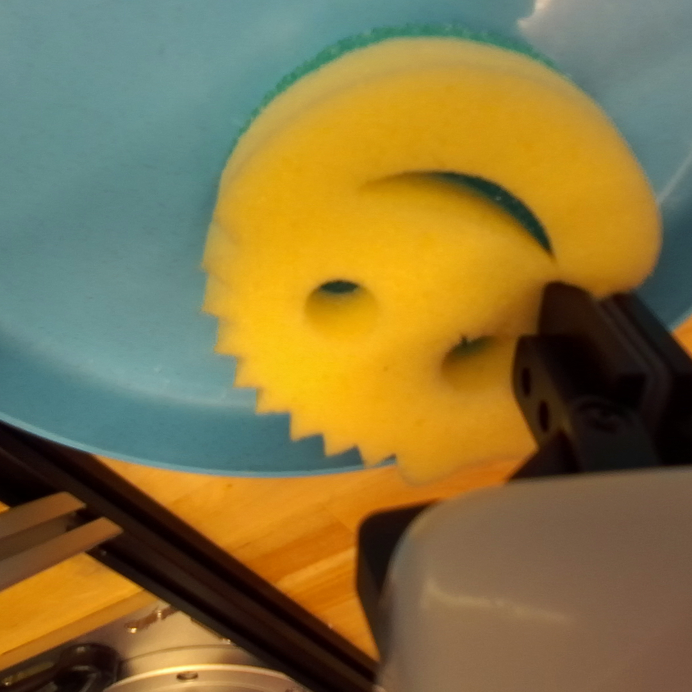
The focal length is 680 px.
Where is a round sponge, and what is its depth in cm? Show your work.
Location: (418, 250)
Edge pixels: (292, 434), (540, 63)
Span in the image = sqrt((540 - 292)^2 + (434 - 63)^2) = 446 px
Physical span ≈ 10.1 cm
Distance from the camera = focal length * physical span / span in the image = 680 * 10.1 / 446 = 15.4 cm
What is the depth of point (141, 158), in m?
0.164
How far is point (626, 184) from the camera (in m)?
0.134
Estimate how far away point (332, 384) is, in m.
0.166
